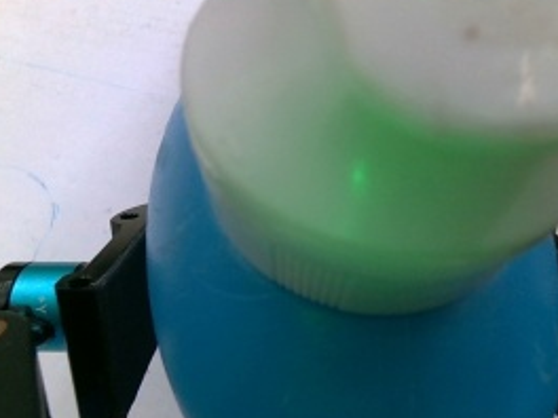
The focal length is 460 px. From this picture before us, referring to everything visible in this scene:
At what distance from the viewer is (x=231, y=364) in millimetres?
69

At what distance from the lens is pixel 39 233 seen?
0.778 feet

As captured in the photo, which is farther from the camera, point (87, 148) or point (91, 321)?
point (87, 148)

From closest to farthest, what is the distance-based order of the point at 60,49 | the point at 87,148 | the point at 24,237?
1. the point at 24,237
2. the point at 87,148
3. the point at 60,49

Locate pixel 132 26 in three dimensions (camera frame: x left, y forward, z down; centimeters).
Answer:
(10.0, 31.6, -12.4)

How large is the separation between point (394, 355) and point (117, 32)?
0.309 metres

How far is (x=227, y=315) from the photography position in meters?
0.072

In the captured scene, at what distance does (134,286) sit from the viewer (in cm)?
8.8

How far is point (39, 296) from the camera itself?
8.2cm

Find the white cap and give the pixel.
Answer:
(408, 127)

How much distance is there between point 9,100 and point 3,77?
21 millimetres

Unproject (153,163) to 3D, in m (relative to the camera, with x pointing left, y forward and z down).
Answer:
(0.071, 0.260, -0.025)

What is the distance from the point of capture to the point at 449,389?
0.219ft

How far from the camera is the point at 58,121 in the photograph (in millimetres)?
274

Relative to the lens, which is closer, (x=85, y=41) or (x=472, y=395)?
(x=472, y=395)

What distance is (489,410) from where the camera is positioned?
0.067 meters

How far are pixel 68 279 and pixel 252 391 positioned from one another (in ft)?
0.126

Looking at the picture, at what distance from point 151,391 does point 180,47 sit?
215 mm
